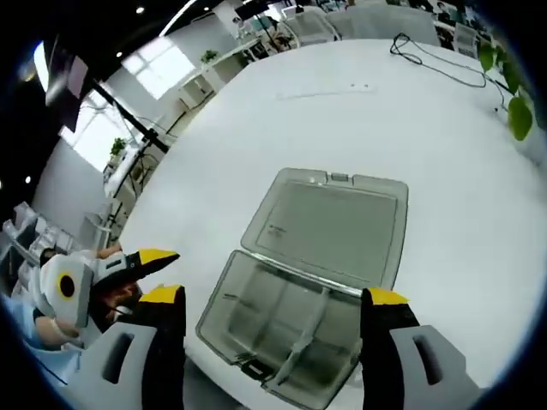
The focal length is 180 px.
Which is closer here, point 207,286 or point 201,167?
point 207,286

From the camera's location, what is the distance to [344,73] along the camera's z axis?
1.215ft

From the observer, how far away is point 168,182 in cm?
48.4

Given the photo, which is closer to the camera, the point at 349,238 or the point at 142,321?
the point at 142,321

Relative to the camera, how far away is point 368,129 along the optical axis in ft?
0.811

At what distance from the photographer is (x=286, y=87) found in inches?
17.55

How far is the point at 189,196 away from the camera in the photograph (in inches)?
14.79

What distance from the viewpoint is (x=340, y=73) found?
37.5 cm

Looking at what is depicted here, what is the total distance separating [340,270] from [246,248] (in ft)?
0.333

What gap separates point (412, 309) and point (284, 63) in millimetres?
877

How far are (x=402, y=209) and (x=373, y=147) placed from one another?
124mm

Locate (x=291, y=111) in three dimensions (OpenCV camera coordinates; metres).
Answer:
(0.040, -0.205, 0.362)

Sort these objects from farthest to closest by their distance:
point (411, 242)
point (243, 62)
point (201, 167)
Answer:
point (243, 62) > point (201, 167) > point (411, 242)

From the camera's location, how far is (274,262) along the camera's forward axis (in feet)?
0.584

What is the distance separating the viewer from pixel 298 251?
17.7 centimetres

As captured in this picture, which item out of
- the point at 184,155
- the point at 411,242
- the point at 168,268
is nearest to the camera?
the point at 411,242

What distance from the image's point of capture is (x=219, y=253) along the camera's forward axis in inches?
10.13

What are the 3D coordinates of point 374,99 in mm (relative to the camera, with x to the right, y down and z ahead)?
(200, -213, 276)

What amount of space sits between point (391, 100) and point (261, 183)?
0.302m

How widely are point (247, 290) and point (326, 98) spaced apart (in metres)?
0.395

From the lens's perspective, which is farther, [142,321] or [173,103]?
[173,103]

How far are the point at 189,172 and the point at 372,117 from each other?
1.427 ft

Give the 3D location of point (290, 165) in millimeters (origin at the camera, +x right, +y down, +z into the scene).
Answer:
(26, -62, 282)
